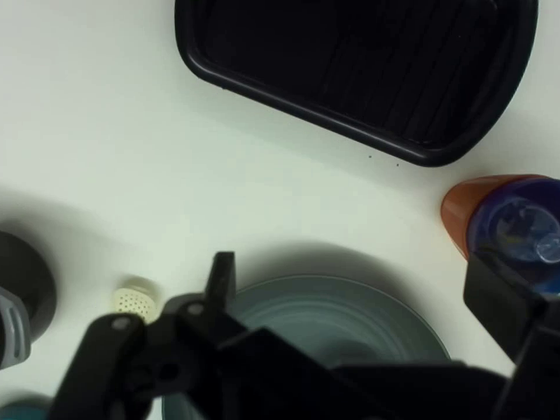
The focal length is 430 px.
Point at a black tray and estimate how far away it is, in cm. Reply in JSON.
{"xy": [395, 70], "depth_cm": 33.4}
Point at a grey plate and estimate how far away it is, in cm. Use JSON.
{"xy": [335, 317], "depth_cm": 37.2}
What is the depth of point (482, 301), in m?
0.147
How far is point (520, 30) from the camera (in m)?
0.299
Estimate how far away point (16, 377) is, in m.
0.402
